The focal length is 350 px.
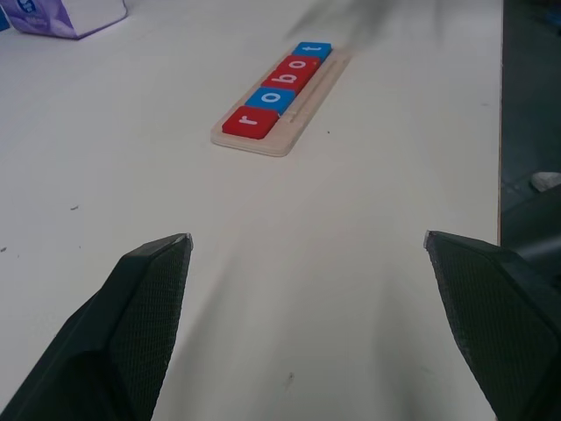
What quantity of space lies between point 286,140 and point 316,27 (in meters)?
0.22

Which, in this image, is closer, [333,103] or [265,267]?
[265,267]

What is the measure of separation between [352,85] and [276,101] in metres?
0.07

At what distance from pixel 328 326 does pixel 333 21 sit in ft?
1.19

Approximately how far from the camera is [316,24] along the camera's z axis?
388 mm

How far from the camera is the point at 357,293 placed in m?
0.16

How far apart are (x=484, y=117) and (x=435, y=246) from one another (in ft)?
0.67

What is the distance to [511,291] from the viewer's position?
0.220ft

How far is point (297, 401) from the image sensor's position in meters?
0.13

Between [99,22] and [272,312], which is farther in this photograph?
[99,22]

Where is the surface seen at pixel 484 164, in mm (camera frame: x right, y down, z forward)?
(127, -32, 222)

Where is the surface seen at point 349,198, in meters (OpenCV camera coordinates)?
(0.037, -0.009, 0.203)

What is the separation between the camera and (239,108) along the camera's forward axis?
26.3cm

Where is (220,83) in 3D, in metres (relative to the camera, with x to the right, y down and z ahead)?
(-0.061, -0.118, 0.312)

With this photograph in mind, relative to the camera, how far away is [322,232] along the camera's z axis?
18.6 cm

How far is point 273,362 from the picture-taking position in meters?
0.14

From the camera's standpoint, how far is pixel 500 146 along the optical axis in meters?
0.23

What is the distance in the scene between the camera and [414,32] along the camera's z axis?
1.173ft

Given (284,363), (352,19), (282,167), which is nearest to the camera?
(284,363)

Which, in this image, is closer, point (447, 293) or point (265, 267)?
point (447, 293)

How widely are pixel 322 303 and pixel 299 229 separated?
4.6 cm

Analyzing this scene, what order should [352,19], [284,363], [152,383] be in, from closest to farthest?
[152,383] < [284,363] < [352,19]
